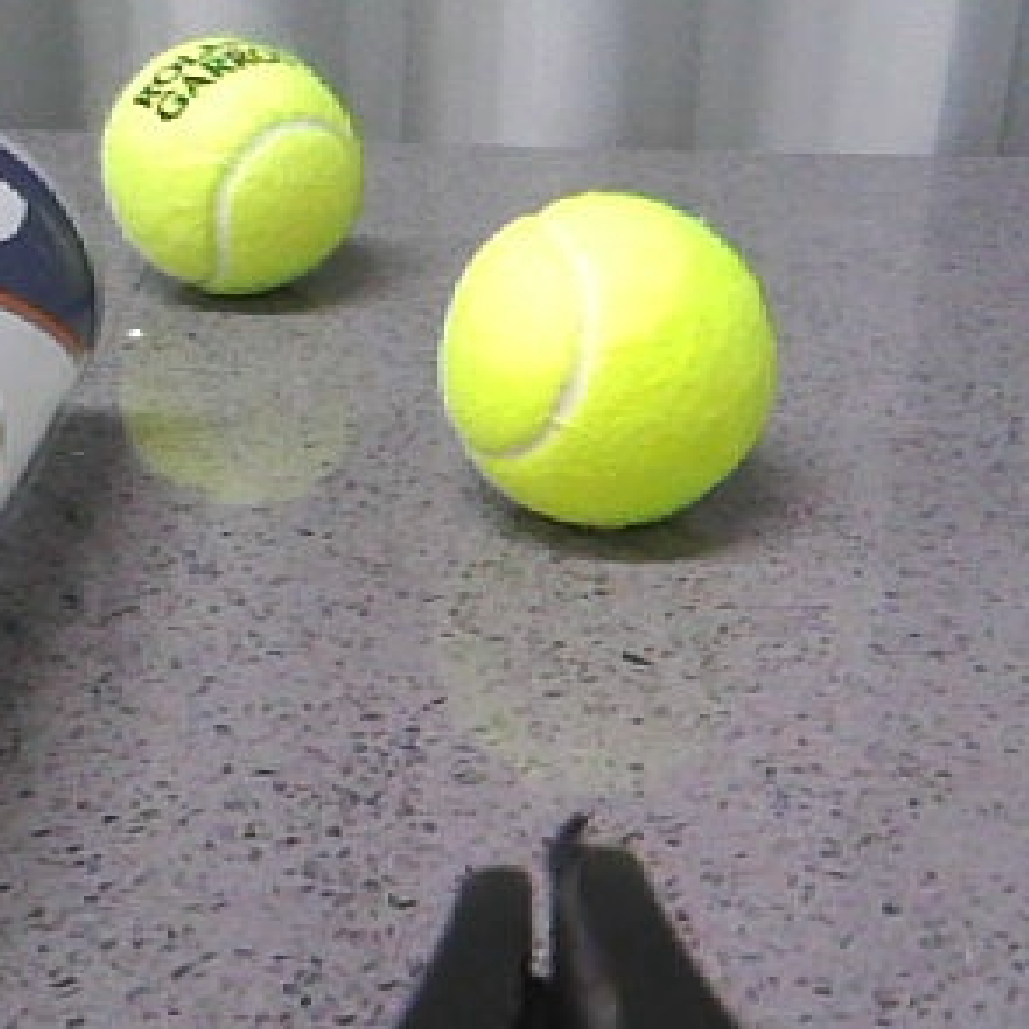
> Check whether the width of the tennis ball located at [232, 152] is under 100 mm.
Yes.
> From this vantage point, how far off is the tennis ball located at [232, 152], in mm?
Roughly 435 mm.
